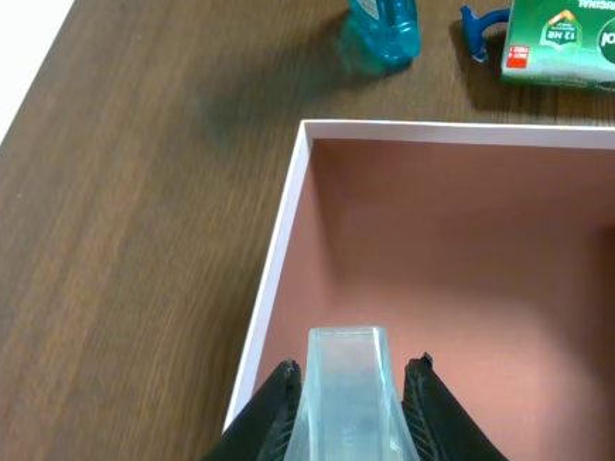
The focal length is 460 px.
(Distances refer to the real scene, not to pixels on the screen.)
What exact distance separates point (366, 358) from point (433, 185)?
145 mm

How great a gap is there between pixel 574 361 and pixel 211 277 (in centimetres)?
20.7

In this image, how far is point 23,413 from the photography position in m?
0.295

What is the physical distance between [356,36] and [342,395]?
0.298 metres

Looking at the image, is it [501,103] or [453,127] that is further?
[501,103]

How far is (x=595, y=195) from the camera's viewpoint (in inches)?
7.69

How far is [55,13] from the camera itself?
1.408ft

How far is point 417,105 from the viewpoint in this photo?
0.290m

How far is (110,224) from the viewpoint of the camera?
1.084ft

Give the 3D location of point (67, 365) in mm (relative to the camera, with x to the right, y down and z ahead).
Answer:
(-146, 82, 298)

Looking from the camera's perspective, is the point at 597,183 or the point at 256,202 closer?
the point at 597,183

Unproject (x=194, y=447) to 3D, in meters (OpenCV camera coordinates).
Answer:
(-0.060, 0.116, 0.255)

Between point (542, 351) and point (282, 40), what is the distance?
277 mm

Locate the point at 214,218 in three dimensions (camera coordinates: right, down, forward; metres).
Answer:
(-0.059, -0.008, 0.306)

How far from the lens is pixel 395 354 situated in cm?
23.8

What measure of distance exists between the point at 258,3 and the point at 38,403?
320 mm

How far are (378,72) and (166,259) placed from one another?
18.7 cm

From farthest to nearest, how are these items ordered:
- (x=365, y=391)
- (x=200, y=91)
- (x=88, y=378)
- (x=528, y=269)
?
(x=200, y=91), (x=88, y=378), (x=528, y=269), (x=365, y=391)

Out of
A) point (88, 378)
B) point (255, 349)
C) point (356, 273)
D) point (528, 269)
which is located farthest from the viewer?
point (88, 378)

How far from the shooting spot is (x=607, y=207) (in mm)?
203

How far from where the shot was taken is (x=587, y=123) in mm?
253

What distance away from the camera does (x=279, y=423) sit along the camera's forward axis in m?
0.072
